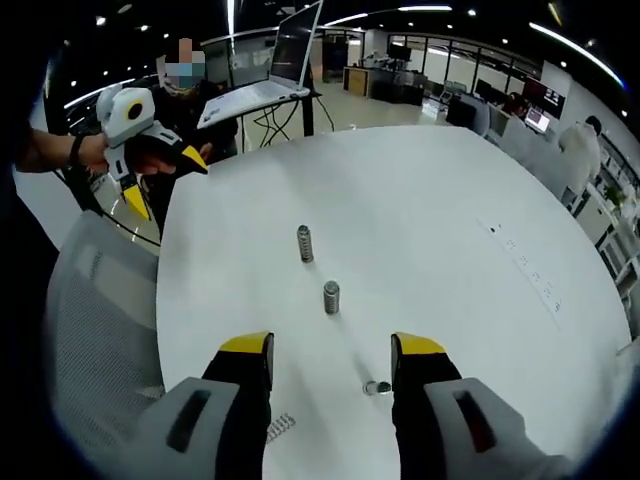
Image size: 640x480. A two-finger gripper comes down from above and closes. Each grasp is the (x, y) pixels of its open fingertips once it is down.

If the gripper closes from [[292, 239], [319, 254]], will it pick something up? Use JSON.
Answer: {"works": true}

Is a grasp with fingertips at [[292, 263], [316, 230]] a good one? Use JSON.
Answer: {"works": true}

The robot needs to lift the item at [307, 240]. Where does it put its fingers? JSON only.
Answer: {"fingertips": [[296, 255], [313, 237]]}

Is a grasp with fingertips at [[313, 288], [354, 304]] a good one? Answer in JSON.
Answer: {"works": true}

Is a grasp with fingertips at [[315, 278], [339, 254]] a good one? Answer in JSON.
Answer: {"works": false, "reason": "misses"}

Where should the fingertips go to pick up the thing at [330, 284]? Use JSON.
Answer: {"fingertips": [[328, 324], [333, 277]]}

